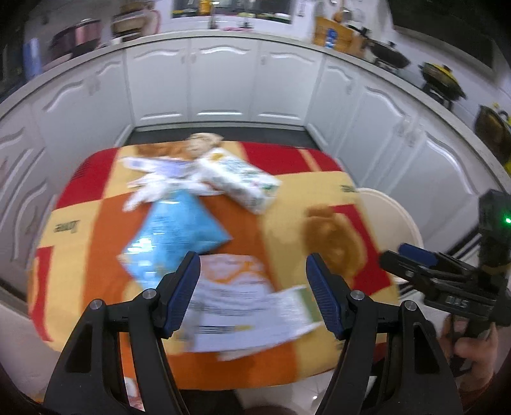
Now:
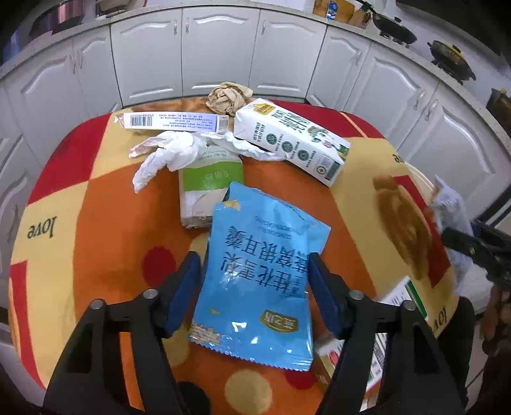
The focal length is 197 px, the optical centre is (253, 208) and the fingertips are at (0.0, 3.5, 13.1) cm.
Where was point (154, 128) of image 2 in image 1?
[145, 170]
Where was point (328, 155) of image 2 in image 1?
[250, 193]
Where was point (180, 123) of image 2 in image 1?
[158, 170]
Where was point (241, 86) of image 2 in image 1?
[211, 135]
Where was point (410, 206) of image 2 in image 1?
[344, 232]
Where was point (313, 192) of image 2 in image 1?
[243, 219]
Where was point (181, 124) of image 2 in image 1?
[161, 169]
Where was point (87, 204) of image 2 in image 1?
[99, 215]
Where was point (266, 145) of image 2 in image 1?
[214, 183]
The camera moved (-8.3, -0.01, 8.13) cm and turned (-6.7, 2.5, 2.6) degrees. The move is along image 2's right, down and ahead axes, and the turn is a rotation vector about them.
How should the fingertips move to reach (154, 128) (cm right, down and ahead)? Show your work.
Same point in image 1: (145, 170)
Lens distortion: too large to triangulate
Estimated depth ≈ 16.4 cm
Right of the camera ≈ -9.6 cm
Down from the camera ≈ -7.8 cm
From the fingertips = (right, down, depth) - fingertips = (-9.6, -7.8, 16.4) - (0.0, 3.5, 13.1) = (-9.6, -11.3, 3.3) cm
Would the fingertips close on that exact spot? no
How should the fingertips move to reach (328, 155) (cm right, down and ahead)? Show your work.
Same point in image 1: (250, 193)
Lens distortion: small
Without the rotation = (250, 193) rotated by (6.7, -2.5, -2.6) degrees = (240, 170)
Disparity in x = 240 - 328 = -88 px
Pixels from centre = 240 - 253 = -13 px
Depth = (focal length * move right - pixels from centre * move ahead) / disparity = (197 * (-8.3) - (-13) * 8.13) / (-88) = (-1635.1 - (-105.69)) / (-88) = -1529.41 / (-88) = 17.4 cm
Right of the camera ≈ 7.2 cm
Down from the camera ≈ -5.1 cm
From the fingertips = (right, down, depth) - fingertips = (7.2, -5.1, 17.4) - (0.0, 3.5, 13.1) = (7.2, -8.6, 4.3) cm
Would the fingertips close on that exact spot? no
